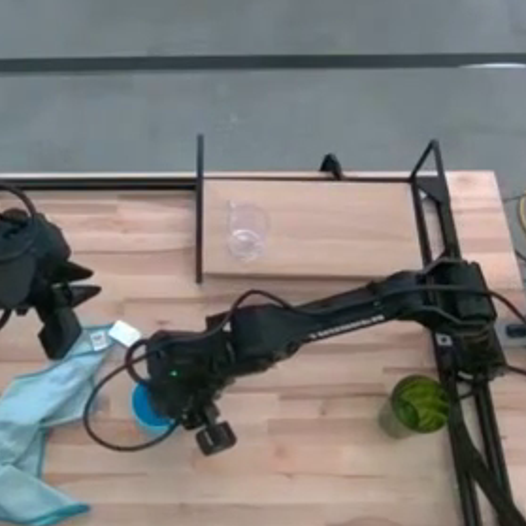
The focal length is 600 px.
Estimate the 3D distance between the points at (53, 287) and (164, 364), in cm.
17.3
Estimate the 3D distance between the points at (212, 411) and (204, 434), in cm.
5.0
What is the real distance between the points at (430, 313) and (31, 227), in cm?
44.9
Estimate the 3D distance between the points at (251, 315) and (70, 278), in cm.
22.5
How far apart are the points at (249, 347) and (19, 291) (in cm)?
27.5
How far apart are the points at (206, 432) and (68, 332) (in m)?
0.292
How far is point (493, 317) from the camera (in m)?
0.685
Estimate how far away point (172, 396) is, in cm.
79.9
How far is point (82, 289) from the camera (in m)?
0.695
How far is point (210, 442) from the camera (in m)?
0.806
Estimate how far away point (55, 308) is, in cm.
62.9
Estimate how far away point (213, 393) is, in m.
0.818
